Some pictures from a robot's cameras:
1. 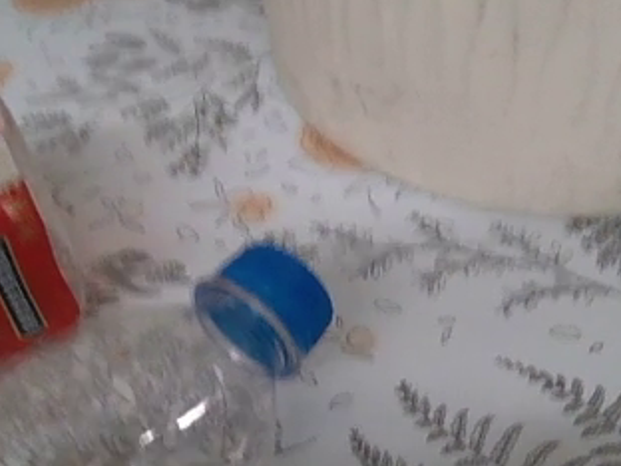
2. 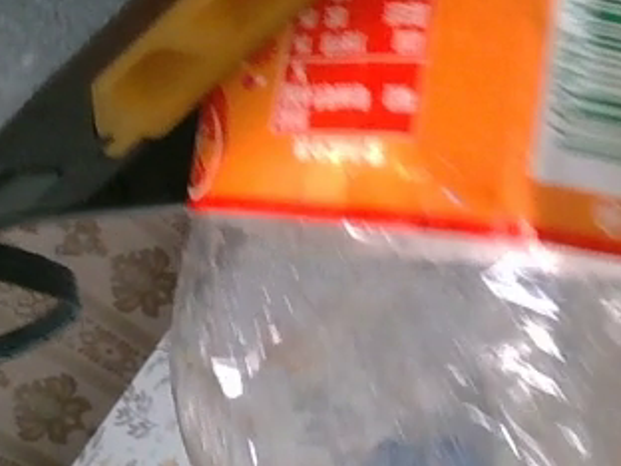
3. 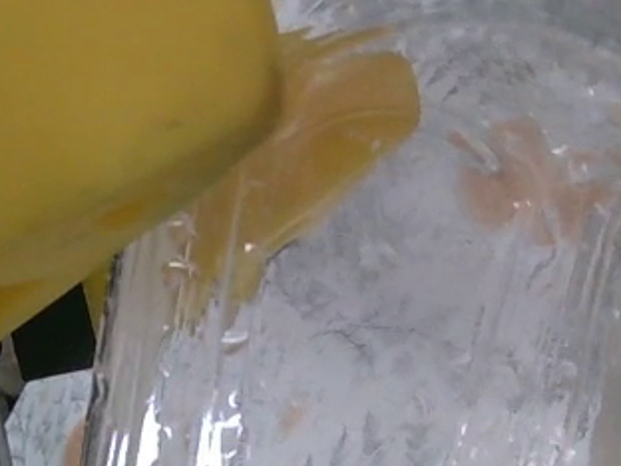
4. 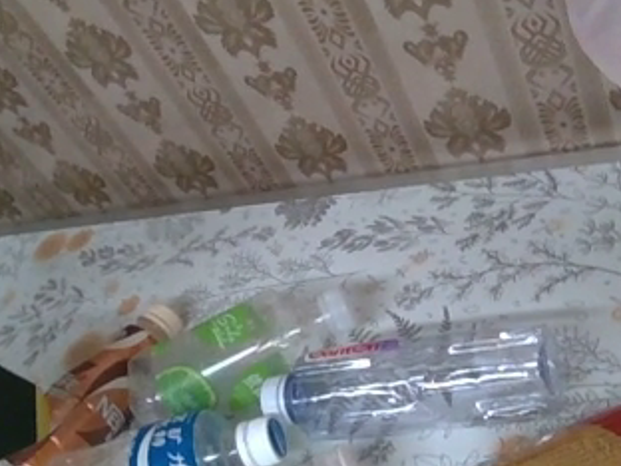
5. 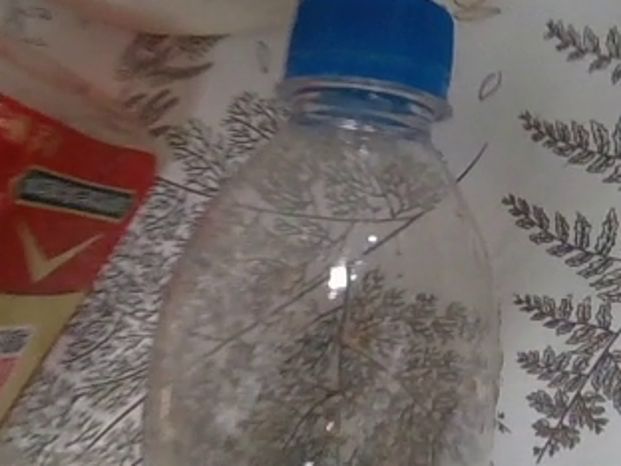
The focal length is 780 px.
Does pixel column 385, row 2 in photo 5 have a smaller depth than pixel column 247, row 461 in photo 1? yes
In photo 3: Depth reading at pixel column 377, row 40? approximately 58 millimeters
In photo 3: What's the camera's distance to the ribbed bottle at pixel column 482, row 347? approximately 55 millimeters
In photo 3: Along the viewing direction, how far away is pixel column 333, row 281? approximately 57 millimeters
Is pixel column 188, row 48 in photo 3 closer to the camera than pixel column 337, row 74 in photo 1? yes
